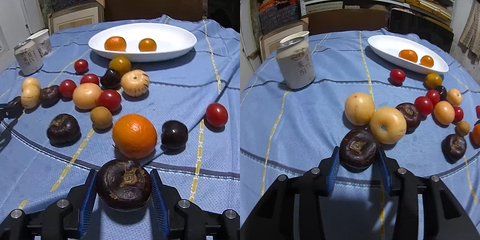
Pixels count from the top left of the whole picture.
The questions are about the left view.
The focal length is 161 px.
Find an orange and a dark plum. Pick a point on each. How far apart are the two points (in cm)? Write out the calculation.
Orange: pixel (134, 136), depth ≈ 14.0 cm
Dark plum: pixel (174, 134), depth ≈ 15.3 cm
Gap across the image ≈ 4.1 cm
Depth gap = 15.3 − 14.0 = 1.3 cm
Total distance = √(gap across the image² + depth gap²) = √(4.1² + 1.3²) = 4.3 cm
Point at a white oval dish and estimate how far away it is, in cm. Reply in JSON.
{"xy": [175, 34], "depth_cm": 35.9}
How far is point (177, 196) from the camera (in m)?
0.081
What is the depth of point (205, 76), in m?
0.245
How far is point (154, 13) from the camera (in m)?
1.021
